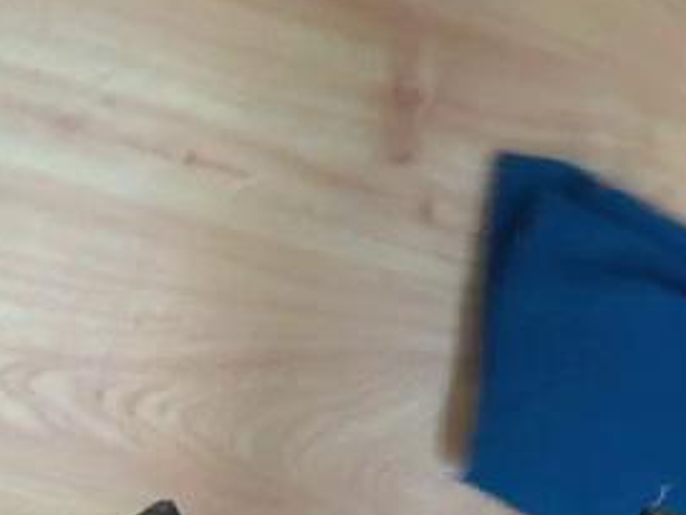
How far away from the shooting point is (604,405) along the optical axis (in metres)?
0.343

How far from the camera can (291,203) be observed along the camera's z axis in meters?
0.322

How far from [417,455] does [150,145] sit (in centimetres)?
13.6

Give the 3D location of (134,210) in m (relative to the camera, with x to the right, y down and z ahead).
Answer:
(-0.064, -0.013, 0.316)

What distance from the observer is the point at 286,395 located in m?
0.330

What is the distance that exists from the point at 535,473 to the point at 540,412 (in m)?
0.023

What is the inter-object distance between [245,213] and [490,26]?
0.320ft

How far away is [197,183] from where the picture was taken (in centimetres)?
31.7

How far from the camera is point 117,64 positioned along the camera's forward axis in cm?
30.9

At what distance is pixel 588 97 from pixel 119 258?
0.526 feet

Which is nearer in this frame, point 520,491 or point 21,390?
point 21,390

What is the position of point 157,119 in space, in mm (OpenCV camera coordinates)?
(-56, -41, 313)

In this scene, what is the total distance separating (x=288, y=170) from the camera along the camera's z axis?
32.0 cm

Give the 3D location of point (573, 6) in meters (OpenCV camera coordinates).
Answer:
(0.074, -0.080, 0.324)

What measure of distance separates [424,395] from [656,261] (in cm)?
9.3

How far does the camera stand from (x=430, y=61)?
32.1 centimetres

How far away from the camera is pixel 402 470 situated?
1.115 ft

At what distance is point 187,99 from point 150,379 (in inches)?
3.52

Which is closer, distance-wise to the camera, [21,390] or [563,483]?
[21,390]

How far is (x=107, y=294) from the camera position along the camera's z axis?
0.319m
